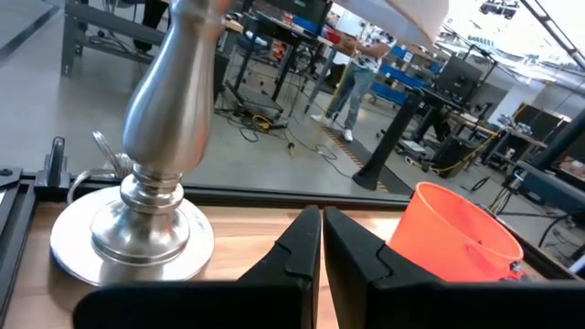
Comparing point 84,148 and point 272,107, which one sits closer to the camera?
point 84,148

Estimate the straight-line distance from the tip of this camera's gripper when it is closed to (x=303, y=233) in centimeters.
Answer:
3.0

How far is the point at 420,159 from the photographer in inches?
159.44

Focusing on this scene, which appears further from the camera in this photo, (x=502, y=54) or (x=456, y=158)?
(x=502, y=54)

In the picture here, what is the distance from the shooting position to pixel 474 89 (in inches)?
151.28

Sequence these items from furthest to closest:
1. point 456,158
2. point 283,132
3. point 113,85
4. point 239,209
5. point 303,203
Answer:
point 456,158
point 283,132
point 113,85
point 303,203
point 239,209

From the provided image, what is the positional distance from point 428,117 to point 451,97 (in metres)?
0.496

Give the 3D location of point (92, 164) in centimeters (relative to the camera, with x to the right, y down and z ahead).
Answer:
(-109.5, -1.2, 158.9)

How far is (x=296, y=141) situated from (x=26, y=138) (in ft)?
7.017

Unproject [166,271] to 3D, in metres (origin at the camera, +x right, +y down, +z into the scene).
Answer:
(-0.101, 0.082, 0.231)

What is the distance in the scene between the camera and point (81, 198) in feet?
0.830

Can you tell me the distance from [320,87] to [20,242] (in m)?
4.184

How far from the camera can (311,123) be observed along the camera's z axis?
3829 mm

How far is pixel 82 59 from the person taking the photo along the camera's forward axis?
2.700 m

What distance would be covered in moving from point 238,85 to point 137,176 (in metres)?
3.149

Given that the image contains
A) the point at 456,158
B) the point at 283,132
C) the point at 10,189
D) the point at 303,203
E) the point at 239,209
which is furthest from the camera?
the point at 456,158

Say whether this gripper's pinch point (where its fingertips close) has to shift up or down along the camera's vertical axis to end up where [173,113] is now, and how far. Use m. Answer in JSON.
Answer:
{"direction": "up", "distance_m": 0.054}

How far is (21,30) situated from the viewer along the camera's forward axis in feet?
8.886

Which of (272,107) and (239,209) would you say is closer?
(239,209)

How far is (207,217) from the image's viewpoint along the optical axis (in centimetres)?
35.7

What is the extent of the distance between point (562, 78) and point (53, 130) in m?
5.598

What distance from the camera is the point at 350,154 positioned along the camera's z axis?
3437mm

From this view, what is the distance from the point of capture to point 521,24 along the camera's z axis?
406.2 cm

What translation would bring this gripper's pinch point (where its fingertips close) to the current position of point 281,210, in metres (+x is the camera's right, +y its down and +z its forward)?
(-0.030, 0.044, 0.320)

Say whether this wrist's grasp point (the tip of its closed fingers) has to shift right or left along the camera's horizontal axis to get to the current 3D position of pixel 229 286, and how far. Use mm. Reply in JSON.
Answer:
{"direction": "left", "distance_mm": 18}

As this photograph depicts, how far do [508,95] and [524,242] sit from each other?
15.315 feet

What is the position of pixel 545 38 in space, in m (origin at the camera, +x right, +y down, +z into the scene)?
(3.387, -1.738, 3.968)
